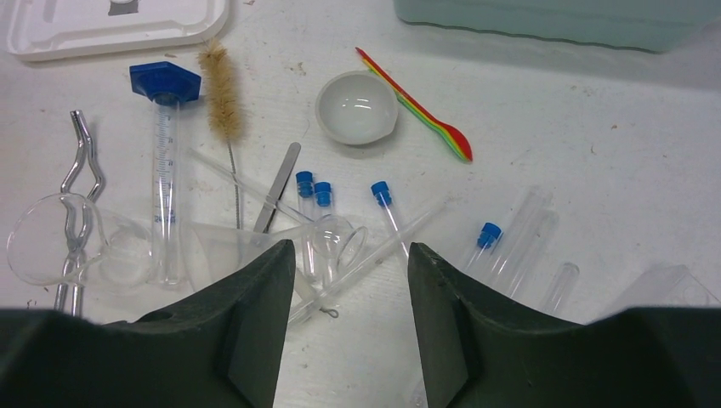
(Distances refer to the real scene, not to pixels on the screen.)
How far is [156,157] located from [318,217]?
14.1cm

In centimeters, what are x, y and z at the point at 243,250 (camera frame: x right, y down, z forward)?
(-8.7, 3.6, 28.1)

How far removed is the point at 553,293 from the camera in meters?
0.26

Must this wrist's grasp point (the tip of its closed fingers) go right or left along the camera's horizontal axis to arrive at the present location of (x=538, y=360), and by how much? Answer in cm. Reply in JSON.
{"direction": "right", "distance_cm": 2.7}

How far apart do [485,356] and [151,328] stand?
0.06 m

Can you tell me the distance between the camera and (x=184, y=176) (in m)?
0.30

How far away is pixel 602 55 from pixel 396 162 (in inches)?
8.14

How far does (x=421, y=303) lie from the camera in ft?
0.39

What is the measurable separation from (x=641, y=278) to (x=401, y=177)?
0.607ft

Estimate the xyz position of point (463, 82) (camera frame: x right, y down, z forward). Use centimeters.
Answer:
(9.1, -10.4, 31.7)

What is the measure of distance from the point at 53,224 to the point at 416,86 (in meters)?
0.32

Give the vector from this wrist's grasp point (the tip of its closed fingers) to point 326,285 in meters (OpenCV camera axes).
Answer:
(-0.020, 0.041, 0.119)

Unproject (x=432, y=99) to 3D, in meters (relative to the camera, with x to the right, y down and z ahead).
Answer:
(0.063, -0.088, 0.313)

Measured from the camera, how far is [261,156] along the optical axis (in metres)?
0.31

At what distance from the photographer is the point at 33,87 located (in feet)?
1.12

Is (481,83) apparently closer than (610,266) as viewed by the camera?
No

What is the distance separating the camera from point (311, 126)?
312mm

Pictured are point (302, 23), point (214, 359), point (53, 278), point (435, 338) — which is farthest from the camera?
point (302, 23)

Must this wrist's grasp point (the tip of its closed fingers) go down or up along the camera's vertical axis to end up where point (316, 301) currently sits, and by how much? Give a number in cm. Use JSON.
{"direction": "down", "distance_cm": 5.2}

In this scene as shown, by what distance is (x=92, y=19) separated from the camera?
35.9 cm

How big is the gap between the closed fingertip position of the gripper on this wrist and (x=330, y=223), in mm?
134

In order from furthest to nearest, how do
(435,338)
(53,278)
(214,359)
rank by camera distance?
(53,278)
(435,338)
(214,359)

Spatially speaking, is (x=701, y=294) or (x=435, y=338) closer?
(x=435, y=338)

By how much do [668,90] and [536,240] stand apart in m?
0.18

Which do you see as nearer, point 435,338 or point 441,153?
point 435,338

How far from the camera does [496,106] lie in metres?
0.31

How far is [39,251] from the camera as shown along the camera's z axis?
290 millimetres
